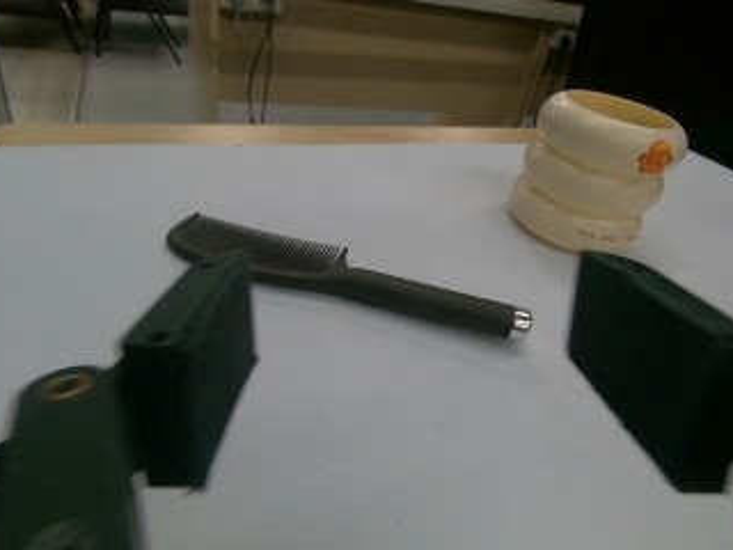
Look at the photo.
1. At what distance from the camera does the comb located at (335,269) appear (centimetres)? Round it.
29 centimetres
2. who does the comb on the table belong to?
i can't tell who owns it from a photo.
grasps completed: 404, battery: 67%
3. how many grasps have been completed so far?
404 grasps have been completed so far.
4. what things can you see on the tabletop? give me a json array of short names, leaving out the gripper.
["dark comb with a handle", "cream ringed cup"]
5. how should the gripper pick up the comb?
by the handle, avoiding the teeth
6. Which object, the point at (163,528) or the point at (131,276), has more distance to the camera?
the point at (131,276)
